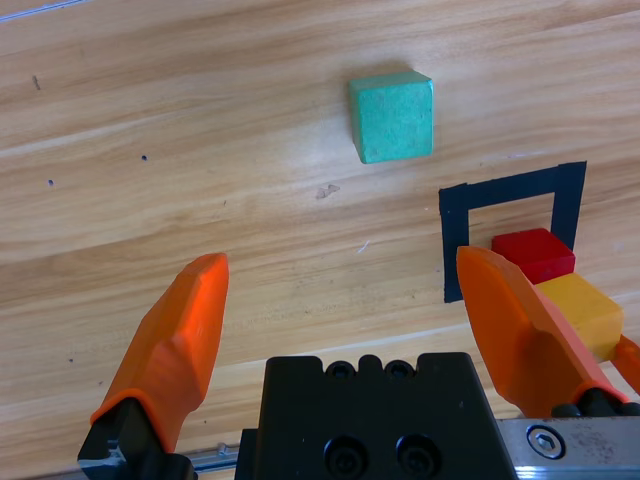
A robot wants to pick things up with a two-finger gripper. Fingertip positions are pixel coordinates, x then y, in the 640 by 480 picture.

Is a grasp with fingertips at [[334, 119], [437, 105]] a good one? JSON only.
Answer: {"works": true}

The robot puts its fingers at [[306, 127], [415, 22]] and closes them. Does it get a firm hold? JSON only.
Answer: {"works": false, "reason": "slips"}

